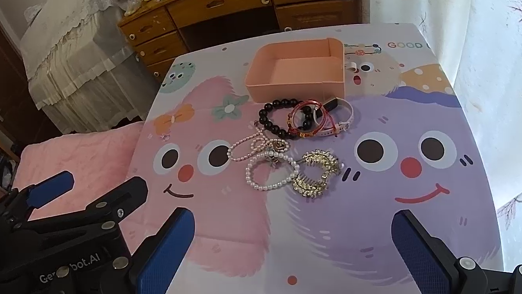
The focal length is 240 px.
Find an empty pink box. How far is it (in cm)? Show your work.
Pixel: (298, 72)
Opposite edges: (248, 71), (344, 69)
Size in pixels = √((344 - 248)² + (71 - 69)²) = 96 px
Actual size ≈ 18.7 cm
Distance from the camera = focal length × actual size / size in pixels = 240 × 18.7 / 96 = 46.8 cm
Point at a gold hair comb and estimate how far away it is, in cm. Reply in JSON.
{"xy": [310, 187], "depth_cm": 33.9}
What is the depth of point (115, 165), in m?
0.636
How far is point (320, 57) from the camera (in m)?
0.486
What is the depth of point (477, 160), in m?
0.303
